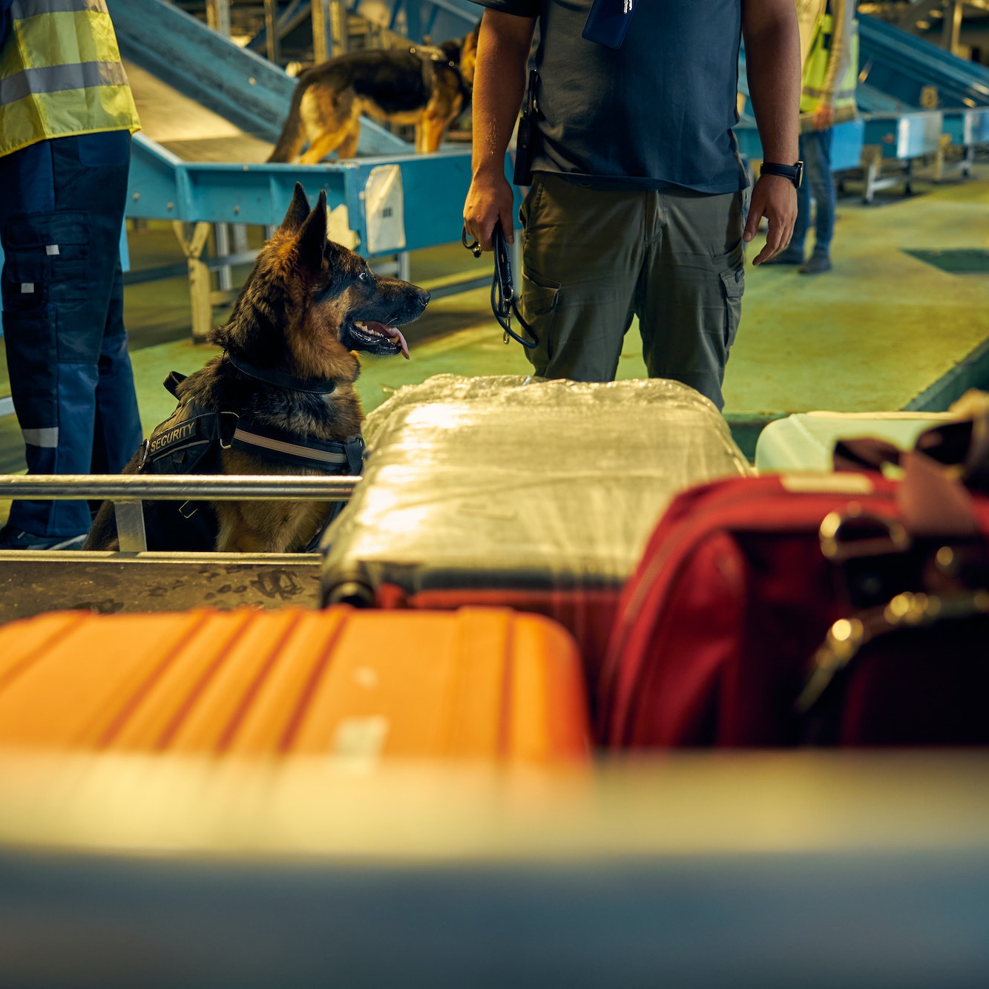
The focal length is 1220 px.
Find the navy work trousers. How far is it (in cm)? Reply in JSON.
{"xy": [65, 315], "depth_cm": 261.1}
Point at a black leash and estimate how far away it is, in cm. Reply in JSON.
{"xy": [501, 287], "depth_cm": 216.0}
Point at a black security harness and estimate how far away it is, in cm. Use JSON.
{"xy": [246, 435], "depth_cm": 220.8}
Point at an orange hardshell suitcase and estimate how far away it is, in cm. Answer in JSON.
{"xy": [246, 689], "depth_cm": 103.8}
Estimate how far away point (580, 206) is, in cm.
209.7
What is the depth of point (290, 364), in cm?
236.7
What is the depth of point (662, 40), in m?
1.992
